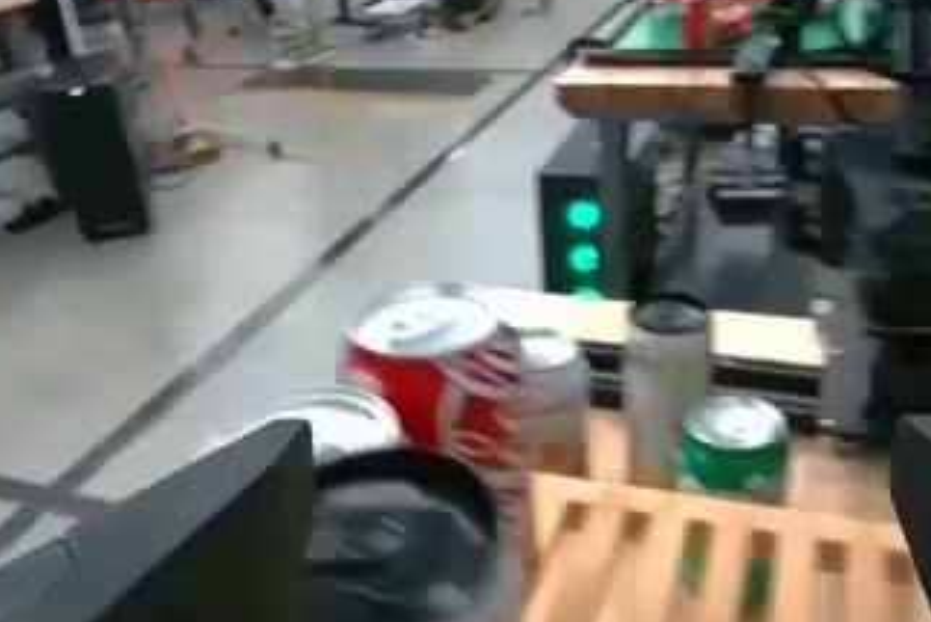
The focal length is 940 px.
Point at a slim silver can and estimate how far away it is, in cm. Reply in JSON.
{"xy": [672, 322], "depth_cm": 59.9}
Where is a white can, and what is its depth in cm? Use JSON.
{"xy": [550, 406], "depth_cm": 62.4}
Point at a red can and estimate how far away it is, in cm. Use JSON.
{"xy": [435, 351], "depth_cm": 30.4}
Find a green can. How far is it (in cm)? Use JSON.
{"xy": [735, 432], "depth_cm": 53.8}
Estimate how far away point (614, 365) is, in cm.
82.7
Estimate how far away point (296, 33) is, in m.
5.351
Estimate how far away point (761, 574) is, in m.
0.383
